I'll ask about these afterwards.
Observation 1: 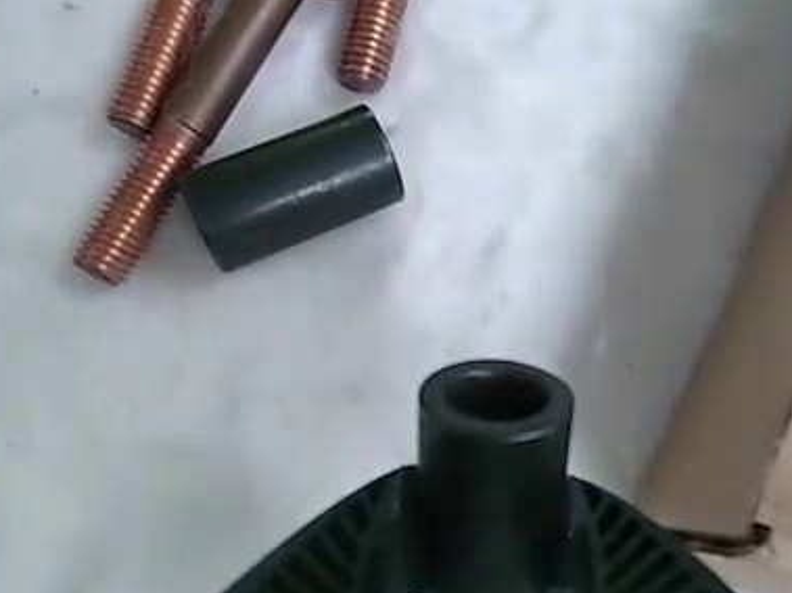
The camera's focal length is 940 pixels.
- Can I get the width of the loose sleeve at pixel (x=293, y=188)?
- Approximately 17 millimeters.
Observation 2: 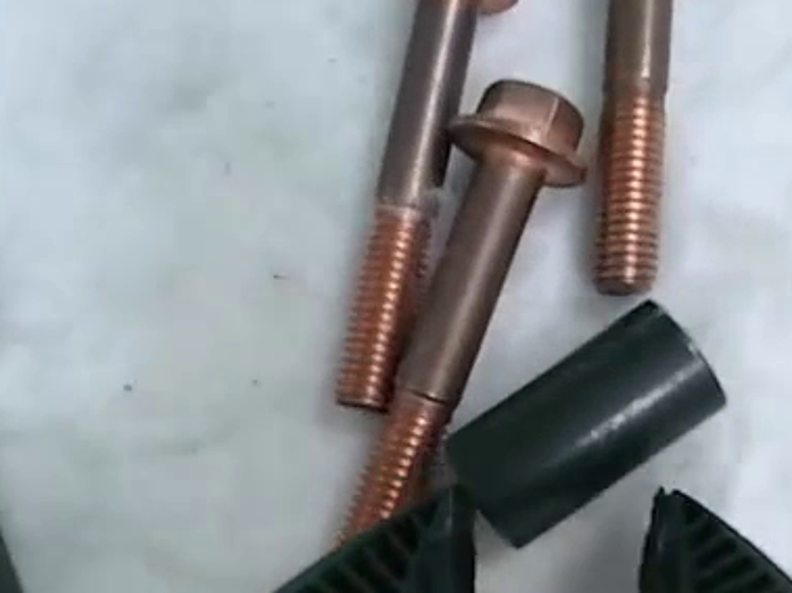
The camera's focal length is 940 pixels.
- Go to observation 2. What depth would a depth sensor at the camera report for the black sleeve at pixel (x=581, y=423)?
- Depth: 137 millimeters.
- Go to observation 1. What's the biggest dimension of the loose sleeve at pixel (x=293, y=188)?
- Estimated 36 millimeters.
